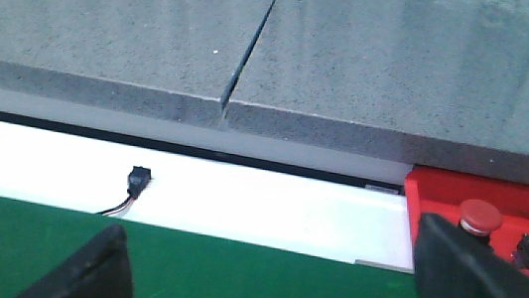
How far does the camera sit from the red cap at (480, 218)? I need it in cm.

44.3

How far laterally do the gripper fingers have to travel to be aligned with the red cap at (480, 218)? I need it in cm. Positive means left.

-18.7

